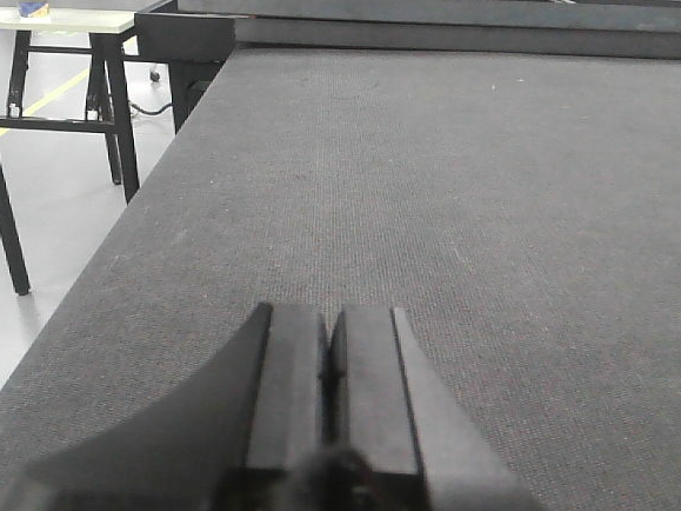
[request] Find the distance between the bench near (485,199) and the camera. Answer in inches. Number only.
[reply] 19
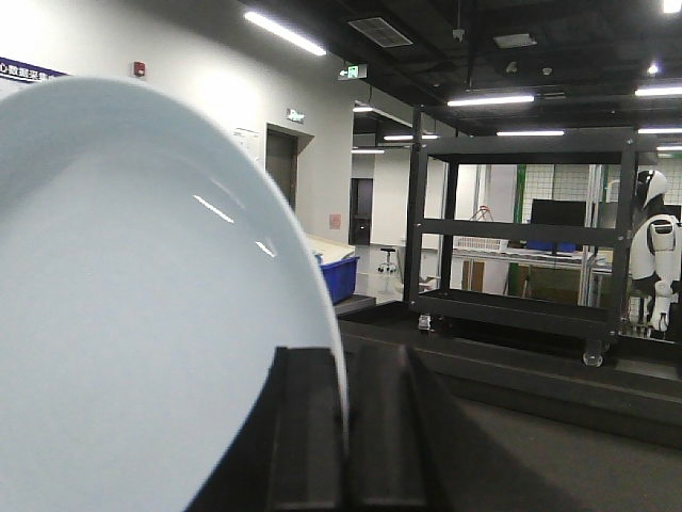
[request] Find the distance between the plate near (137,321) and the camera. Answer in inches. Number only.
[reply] 6
